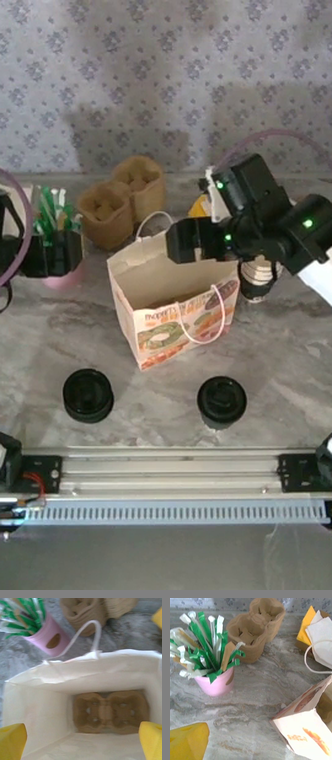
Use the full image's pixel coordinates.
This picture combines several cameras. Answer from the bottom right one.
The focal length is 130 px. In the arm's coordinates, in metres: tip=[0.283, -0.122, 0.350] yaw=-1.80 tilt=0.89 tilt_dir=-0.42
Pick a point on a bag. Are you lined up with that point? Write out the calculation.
Bag: at (307, 730)
Where the gripper would land if lowered vertically: (244, 735)
Error right in the picture ≈ 0.091 m
Error up in the picture ≈ 0.006 m
Picture right, in the arm's axes = (cos(yaw), sin(yaw)) = (cos(-1.80), sin(-1.80)) = (-0.227, -0.974)
Picture up, in the arm's axes = (-sin(yaw), cos(yaw)) = (0.974, -0.227)
Move = error right × picture right + error up × picture up = 0.091 × (-0.227, -0.974) + 0.006 × (0.974, -0.227) = (-0.015, -0.090) m
New position = tip + move = (0.283, -0.122) + (-0.015, -0.090) = (0.268, -0.212) m
Length of the move = √((-0.015)² + (-0.090)²) = 0.091 m
Lined up (within 0.02 m)? 0.091 ≥ 0.02, so no
